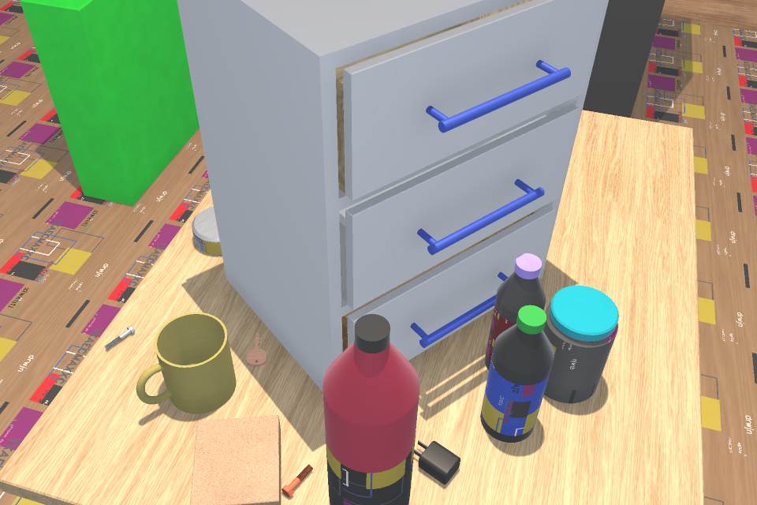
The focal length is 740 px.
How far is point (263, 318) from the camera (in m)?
1.01
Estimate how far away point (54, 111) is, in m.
2.55
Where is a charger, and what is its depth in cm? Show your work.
Location: (438, 461)
Edge pixels: (426, 472), (443, 447)
Apparent span = √((443 − 426)² + (472 − 447)²) = 30 px
True span ≈ 3.4 cm
Depth = focal length × true span / apparent span = 740 × 3.4 / 30 = 83.9 cm
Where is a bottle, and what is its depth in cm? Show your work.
Location: (517, 377)
Edge pixels: (489, 365), (546, 381)
Apparent span = √((546 − 489)² + (381 − 365)²) = 59 px
True span ≈ 6.5 cm
Depth = focal length × true span / apparent span = 740 × 6.5 / 59 = 81.5 cm
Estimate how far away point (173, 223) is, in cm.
213.9
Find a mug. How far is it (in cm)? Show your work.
Location: (190, 349)
Edge pixels: (180, 409), (202, 312)
Apparent span = √((202 − 180)² + (409 − 312)²) = 99 px
True span ≈ 12.2 cm
Depth = focal length × true span / apparent span = 740 × 12.2 / 99 = 91.2 cm
